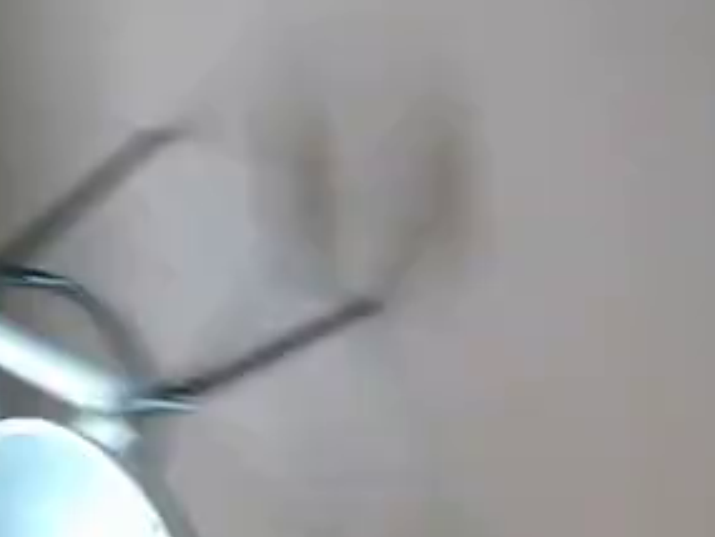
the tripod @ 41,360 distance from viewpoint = 0.356 m
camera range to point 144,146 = 0.393 m
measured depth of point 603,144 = 0.334 m
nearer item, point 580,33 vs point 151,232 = point 580,33
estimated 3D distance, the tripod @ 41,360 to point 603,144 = 0.215 m
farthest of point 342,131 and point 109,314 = point 109,314
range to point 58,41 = 0.391 m
